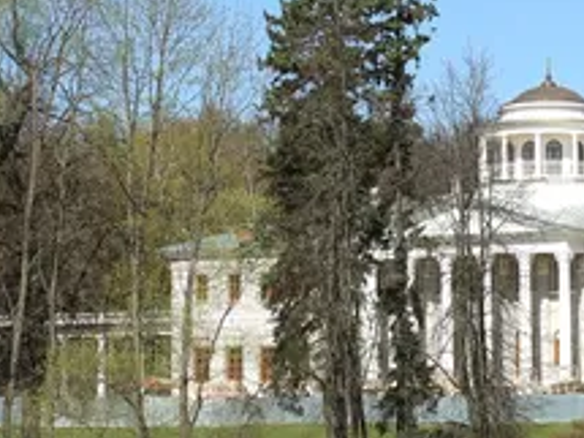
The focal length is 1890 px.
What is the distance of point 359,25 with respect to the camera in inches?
1627

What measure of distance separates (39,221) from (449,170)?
1043 centimetres

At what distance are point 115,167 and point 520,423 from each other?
11.4 meters

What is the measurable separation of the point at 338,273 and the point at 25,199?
8.93 m

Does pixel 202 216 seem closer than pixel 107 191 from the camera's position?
Yes

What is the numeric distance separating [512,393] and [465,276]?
3.14 meters

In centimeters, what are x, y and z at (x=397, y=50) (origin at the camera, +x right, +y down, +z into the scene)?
(238, -377, 4253)

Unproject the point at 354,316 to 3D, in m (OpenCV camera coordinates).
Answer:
(1.31, 2.05, 39.66)

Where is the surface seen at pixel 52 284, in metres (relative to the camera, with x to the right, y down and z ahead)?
(-5.23, 1.44, 42.26)

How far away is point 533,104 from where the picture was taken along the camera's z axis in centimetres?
6702

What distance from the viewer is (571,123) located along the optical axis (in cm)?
6761

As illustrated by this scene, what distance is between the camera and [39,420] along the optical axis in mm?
43623

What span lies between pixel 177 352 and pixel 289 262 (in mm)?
3906

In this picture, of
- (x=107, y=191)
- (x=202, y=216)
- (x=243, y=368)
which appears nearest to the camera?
(x=202, y=216)

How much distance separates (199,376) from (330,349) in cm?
381

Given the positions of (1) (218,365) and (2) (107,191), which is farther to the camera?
(1) (218,365)

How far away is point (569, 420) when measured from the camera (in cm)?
5401

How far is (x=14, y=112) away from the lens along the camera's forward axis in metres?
43.7

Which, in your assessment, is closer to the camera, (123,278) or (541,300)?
(123,278)

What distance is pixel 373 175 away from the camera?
4225 cm

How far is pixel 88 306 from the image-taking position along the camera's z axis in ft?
173

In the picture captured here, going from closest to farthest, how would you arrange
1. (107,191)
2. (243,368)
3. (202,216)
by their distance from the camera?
(202,216) < (107,191) < (243,368)

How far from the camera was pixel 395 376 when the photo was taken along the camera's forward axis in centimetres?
4258
